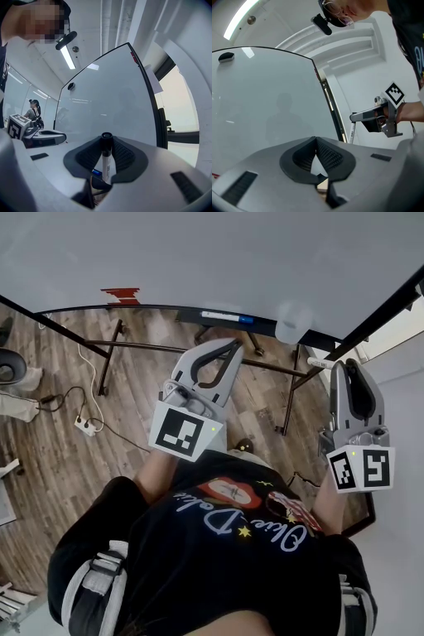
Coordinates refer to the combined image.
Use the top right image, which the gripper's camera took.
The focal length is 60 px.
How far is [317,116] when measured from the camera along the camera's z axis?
348 mm

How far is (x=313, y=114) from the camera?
0.34 m

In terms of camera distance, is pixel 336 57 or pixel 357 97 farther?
pixel 336 57

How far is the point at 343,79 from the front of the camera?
0.77 meters

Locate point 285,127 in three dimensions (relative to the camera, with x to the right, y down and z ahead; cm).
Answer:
(-13.5, 9.0, 23.4)

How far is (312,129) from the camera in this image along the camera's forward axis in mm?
303

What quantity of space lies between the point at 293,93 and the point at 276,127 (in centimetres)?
18.6

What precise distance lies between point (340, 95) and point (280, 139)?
71.6cm

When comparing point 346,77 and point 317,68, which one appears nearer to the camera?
point 346,77

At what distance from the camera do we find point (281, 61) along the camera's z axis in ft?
1.12

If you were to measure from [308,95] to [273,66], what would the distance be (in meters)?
0.30

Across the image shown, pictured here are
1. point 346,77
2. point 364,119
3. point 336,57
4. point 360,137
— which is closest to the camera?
point 364,119

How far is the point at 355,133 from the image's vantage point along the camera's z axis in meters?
0.61

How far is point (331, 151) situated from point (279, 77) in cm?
39.5

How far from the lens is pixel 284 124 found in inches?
9.28

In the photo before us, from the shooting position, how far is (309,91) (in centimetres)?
38.9

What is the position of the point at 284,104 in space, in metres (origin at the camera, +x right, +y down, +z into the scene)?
(-0.156, -0.005, 0.265)
